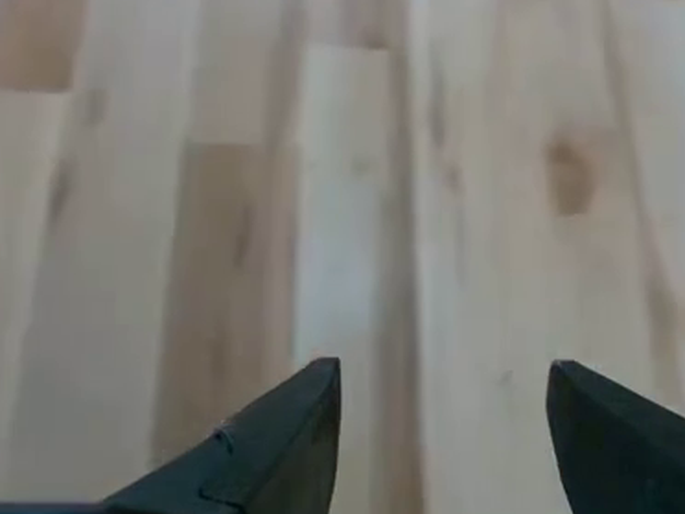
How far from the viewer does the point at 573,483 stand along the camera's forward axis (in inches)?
3.53

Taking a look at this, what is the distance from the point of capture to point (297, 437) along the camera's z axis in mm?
73

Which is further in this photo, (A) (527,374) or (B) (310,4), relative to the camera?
(B) (310,4)

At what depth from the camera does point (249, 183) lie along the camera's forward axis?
0.229 metres

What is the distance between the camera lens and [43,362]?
20.3 cm

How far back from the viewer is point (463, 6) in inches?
10.39

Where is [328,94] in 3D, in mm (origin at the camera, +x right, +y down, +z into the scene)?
(-5, -65, 244)

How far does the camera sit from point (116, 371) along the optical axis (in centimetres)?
20.3

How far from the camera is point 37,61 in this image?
24.3 centimetres

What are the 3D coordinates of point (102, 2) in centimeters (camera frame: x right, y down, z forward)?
(-9.6, -10.2, 25.4)

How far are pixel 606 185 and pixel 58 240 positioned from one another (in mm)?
208

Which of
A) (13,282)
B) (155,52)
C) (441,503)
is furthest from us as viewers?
(155,52)

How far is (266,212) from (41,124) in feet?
0.293

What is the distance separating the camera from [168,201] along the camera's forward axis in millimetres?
225

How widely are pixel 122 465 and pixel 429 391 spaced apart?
0.102m

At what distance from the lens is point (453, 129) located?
24.1cm

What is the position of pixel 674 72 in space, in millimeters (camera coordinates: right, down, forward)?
(150, -83, 258)

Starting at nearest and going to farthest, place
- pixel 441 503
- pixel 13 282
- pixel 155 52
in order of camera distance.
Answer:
pixel 441 503
pixel 13 282
pixel 155 52

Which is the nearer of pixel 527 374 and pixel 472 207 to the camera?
pixel 527 374

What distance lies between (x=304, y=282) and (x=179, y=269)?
0.044 meters

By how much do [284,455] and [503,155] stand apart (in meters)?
0.195

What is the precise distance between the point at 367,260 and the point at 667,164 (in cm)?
13.6
